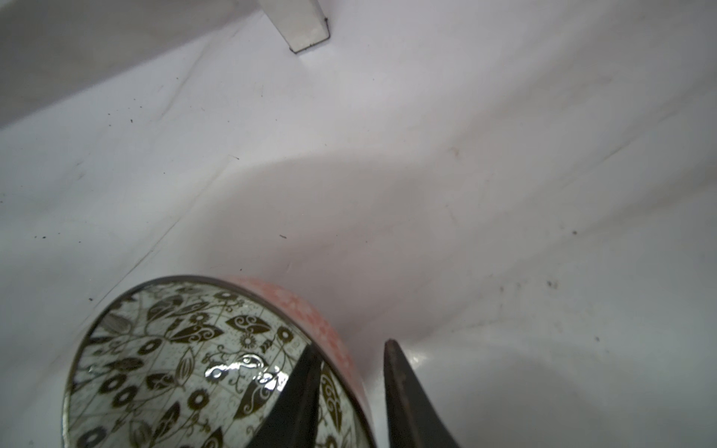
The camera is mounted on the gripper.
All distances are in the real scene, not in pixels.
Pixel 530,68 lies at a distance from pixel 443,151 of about 4.5 centimetres.
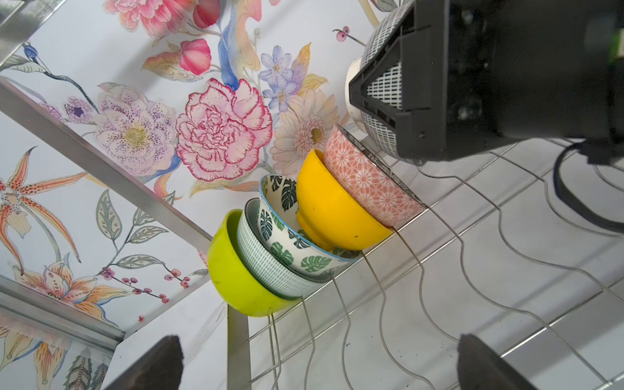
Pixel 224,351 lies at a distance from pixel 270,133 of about 28.9 centimetres.
